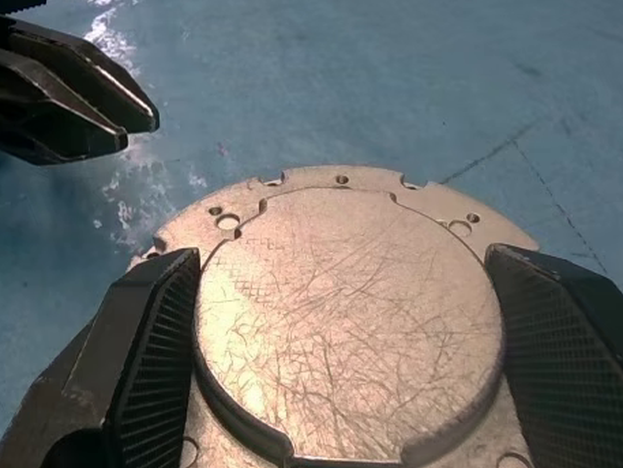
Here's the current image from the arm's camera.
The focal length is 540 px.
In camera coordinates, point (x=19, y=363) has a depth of 138 mm.
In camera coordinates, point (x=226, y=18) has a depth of 272 mm.
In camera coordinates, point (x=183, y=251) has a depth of 100 mm.
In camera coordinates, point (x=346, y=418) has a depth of 82 mm.
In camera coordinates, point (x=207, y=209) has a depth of 120 mm.
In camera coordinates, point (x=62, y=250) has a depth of 163 mm.
